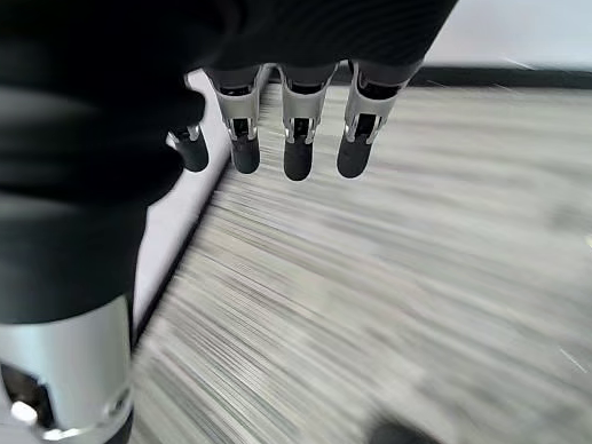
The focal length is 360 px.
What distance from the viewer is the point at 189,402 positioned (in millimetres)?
742

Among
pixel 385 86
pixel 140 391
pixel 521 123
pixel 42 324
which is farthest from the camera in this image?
pixel 140 391

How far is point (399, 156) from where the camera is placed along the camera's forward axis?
750 mm

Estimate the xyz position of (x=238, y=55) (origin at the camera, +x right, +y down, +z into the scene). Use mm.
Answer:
(-12, -34, 77)

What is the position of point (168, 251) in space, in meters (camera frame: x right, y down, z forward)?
(-0.307, 0.070, 0.850)

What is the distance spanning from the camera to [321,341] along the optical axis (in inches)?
26.02

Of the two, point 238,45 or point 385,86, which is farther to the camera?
point 385,86

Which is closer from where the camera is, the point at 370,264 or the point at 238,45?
the point at 238,45

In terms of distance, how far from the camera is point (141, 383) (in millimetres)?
833

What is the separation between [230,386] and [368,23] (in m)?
0.753

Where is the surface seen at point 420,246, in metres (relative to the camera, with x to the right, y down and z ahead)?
(0.218, 0.044, 0.653)

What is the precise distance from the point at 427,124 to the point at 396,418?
54.0cm

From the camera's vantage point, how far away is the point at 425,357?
0.573m

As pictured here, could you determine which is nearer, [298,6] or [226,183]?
[298,6]

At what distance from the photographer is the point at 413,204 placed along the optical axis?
69.3cm

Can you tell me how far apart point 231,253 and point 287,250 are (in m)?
0.159

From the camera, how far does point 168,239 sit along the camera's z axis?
843 millimetres

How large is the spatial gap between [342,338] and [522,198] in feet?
1.211

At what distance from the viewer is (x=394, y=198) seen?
716mm

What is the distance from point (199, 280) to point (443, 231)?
559 mm

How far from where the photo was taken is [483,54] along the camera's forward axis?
668mm

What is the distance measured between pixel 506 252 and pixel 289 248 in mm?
394

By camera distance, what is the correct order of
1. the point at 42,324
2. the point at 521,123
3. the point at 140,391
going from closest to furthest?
the point at 42,324, the point at 521,123, the point at 140,391
